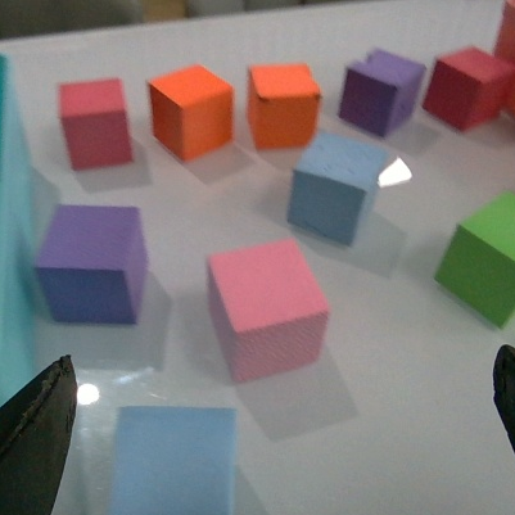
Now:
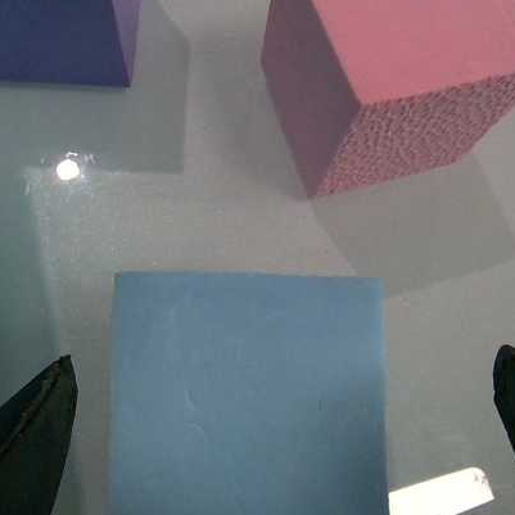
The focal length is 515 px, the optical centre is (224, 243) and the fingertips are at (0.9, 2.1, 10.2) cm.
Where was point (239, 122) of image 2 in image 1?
[196, 342]
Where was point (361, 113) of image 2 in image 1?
[238, 336]
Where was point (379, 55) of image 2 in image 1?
[245, 309]
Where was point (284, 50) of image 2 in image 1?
[213, 304]
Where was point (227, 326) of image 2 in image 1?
[162, 432]
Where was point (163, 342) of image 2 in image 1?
[133, 438]
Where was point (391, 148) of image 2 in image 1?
[266, 353]
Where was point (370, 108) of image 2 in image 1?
[241, 334]
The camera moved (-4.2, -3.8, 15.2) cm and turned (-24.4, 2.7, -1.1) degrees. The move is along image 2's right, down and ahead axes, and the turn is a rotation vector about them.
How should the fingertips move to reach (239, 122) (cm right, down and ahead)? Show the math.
Match in image 1: (196, 342)
Lens distortion: small
With the camera's turn undone = (196, 342) rotated by (24.4, -2.7, 1.1) degrees = (171, 118)
Disparity in x = 171 - 239 = -68 px
Pixels from centre = 171 - 224 = -53 px
Depth = (focal length × move right - pixels from centre × move ahead) / disparity = (515 × (-4.2) - (-53) × 15.2) / (-68) = (-2163 - (-805.6)) / (-68) = -1357.4 / (-68) = 20.0 cm
Right of the camera = (x - centre x) × depth / focal length = (239 - 224) × 20.0 / 515 = 0.6 cm
Down from the camera = (y - centre y) × depth / focal length = (122 - 243) × 20.0 / 515 = -4.7 cm
From the fingertips = (right, down, depth) - fingertips = (0.6, -4.7, 20.0) - (0.9, 2.1, 10.2) = (-0.3, -6.8, 9.8) cm
Between the fingers? no
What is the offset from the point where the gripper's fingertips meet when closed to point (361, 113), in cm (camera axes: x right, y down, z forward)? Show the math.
Match in image 1: (238, 336)
Lens distortion: small
With the camera's turn undone = (238, 336) rotated by (24.4, -2.7, 1.1) degrees = (214, 113)
Disparity in x = 214 - 361 = -147 px
Pixels from centre = 214 - 224 = -10 px
Depth = (focal length × move right - pixels from centre × move ahead) / disparity = (515 × (-4.2) - (-10) × 15.2) / (-147) = (-2163 - (-152)) / (-147) = -2011 / (-147) = 13.7 cm
Right of the camera = (x - centre x) × depth / focal length = (361 - 224) × 13.7 / 515 = 3.6 cm
Down from the camera = (y - centre y) × depth / focal length = (113 - 243) × 13.7 / 515 = -3.5 cm
From the fingertips = (right, down, depth) - fingertips = (3.6, -3.5, 13.7) - (0.9, 2.1, 10.2) = (2.7, -5.6, 3.5) cm
Between the fingers? no
